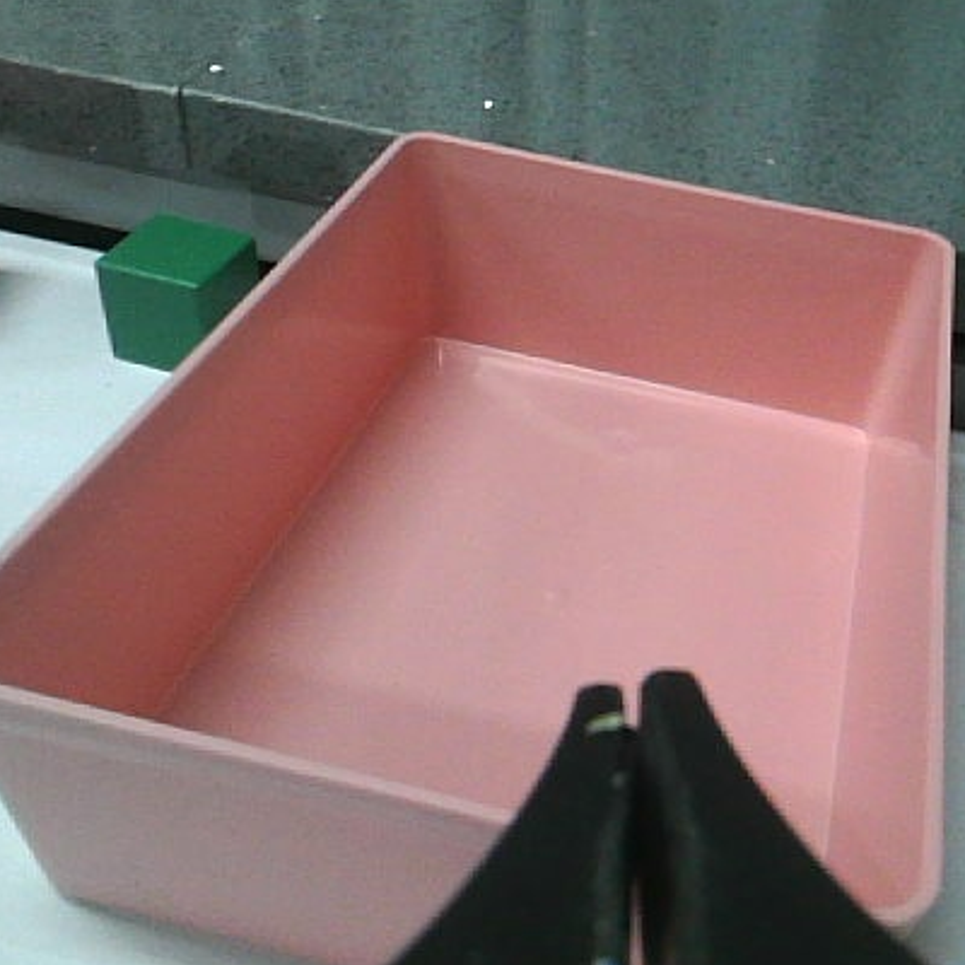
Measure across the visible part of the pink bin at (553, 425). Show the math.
True size ≈ 25.2 cm
Edges: (10, 544), (941, 564)
Apparent size = √((941 - 10)² + (564 - 544)²) = 931 px
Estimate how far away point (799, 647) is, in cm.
44.0
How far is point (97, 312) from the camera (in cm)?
56.3
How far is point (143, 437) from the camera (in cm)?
35.0
